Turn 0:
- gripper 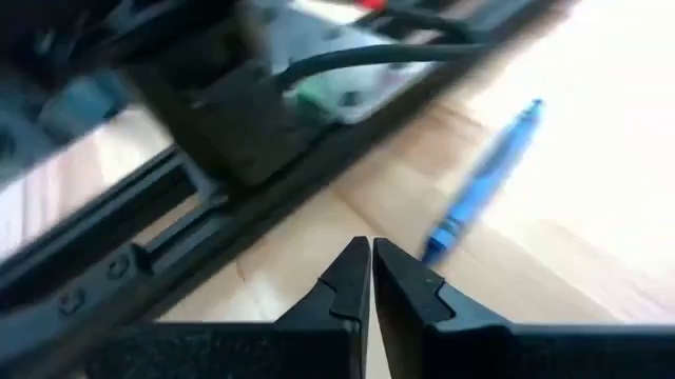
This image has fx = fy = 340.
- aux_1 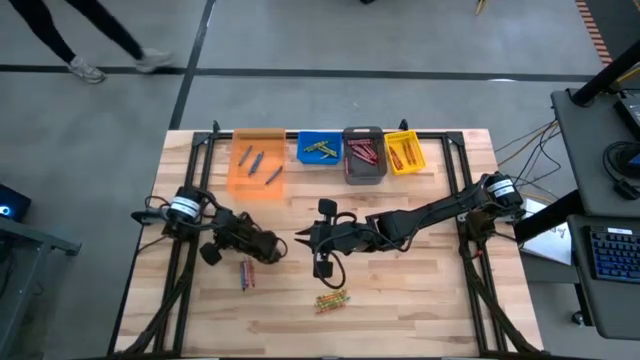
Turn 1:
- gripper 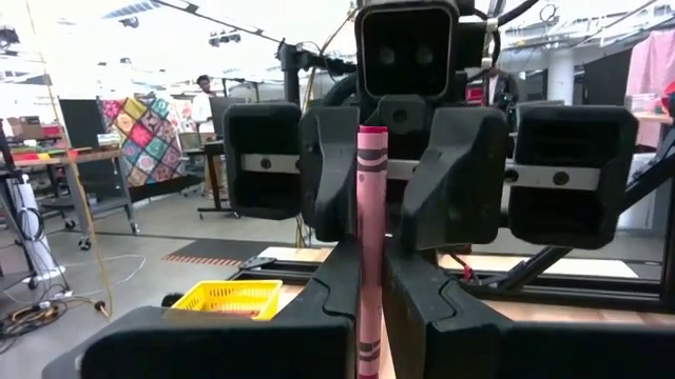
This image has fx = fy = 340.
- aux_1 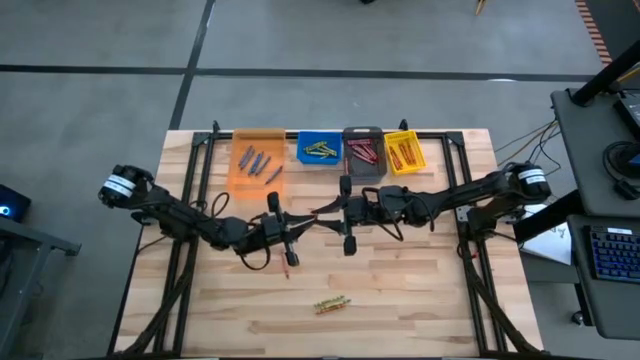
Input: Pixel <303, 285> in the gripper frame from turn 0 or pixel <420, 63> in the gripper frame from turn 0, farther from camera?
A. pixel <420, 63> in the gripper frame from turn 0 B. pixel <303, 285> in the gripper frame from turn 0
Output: A
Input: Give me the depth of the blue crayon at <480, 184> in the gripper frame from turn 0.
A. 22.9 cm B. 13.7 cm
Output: B
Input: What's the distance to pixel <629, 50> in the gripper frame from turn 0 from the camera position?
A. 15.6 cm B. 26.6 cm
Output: A
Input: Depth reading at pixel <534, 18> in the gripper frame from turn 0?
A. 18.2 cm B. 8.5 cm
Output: A
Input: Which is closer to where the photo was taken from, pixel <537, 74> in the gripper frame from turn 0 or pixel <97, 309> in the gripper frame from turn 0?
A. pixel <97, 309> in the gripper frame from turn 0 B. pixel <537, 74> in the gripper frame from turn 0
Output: A
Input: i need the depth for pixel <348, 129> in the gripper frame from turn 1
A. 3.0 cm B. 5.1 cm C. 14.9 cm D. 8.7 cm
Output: C
